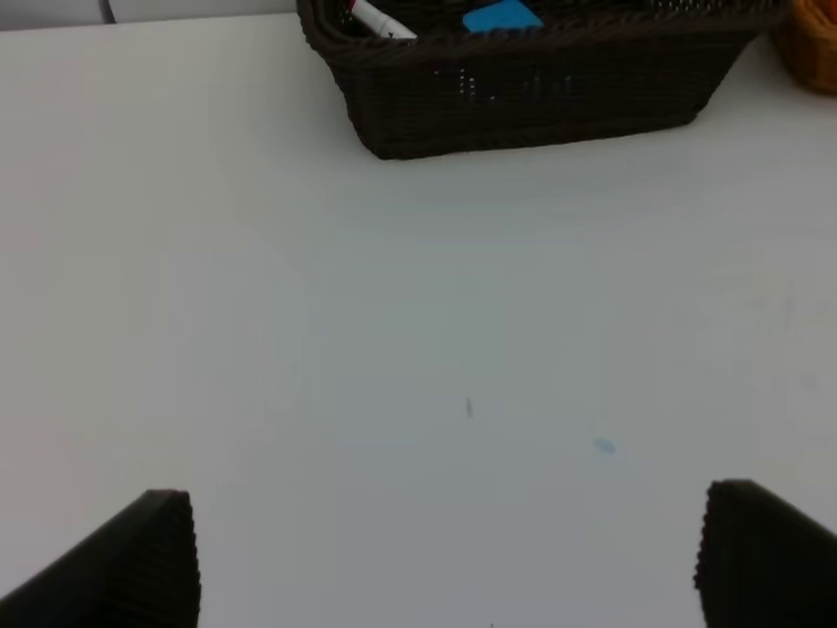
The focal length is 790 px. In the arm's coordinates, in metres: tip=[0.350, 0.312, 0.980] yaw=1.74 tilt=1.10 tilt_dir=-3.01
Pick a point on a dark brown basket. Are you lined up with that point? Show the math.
Dark brown basket: pixel (523, 93)
Going straight down, the gripper lands: below the image
Offset right in the image ≈ 0.068 m
Offset up in the image ≈ 0.352 m
Image right, in the arm's axes = (cos(yaw), sin(yaw)) = (cos(1.74), sin(1.74)) = (-0.168, 0.986)
Image up, in the arm's axes = (-sin(yaw), cos(yaw)) = (-0.986, -0.168)
Move = offset right × image right + offset up × image up = 0.068 × (-0.168, 0.986) + 0.352 × (-0.986, -0.168) = (-0.358, 0.008) m
Goal = tip + move = (0.350, 0.312) + (-0.358, 0.008) = (-0.008, 0.320) m
Length of the move = √((-0.358)² + 0.008²) = 0.358 m
Lined up (within 0.02 m)? 0.358 ≥ 0.02, so no
